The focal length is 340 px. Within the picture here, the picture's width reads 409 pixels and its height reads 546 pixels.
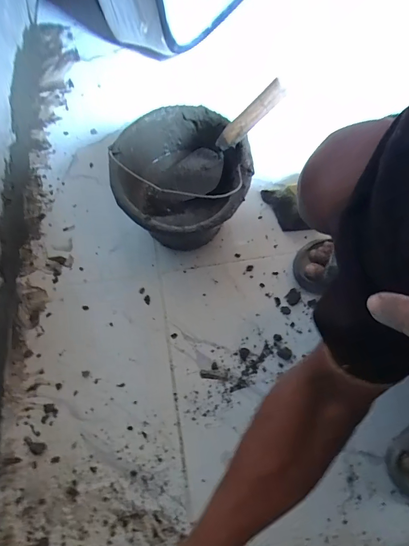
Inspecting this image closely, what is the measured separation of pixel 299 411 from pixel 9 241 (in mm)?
556

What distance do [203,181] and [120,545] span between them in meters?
0.558

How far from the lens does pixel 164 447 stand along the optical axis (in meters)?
0.520

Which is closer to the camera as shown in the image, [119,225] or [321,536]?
[321,536]

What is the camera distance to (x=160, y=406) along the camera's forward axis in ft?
1.779

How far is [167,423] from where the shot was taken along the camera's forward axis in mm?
534

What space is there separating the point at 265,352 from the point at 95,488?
329 mm

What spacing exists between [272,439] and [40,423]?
38.5 centimetres

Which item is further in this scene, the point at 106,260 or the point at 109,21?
the point at 109,21

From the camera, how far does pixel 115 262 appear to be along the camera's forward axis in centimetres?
64.4

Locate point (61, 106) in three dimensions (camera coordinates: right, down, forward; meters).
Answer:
(-0.326, -0.378, 0.777)

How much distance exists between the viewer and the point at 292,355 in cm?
57.4

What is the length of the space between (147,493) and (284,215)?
52.6 cm

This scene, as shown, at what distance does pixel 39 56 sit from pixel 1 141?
1.168 feet

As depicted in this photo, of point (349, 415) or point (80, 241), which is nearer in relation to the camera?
point (349, 415)

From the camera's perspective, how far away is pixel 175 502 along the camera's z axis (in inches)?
19.42

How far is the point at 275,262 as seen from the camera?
2.116ft

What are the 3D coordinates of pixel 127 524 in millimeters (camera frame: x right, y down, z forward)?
(-109, 356, 482)

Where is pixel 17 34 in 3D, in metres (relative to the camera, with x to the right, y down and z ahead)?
(-0.394, -0.503, 0.718)

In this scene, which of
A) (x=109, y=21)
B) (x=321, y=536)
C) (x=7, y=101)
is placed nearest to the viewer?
(x=321, y=536)

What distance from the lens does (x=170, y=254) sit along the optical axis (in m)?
0.641

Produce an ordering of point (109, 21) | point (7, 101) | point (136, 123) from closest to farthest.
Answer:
point (136, 123) → point (7, 101) → point (109, 21)

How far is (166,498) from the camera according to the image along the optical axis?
1.624 ft
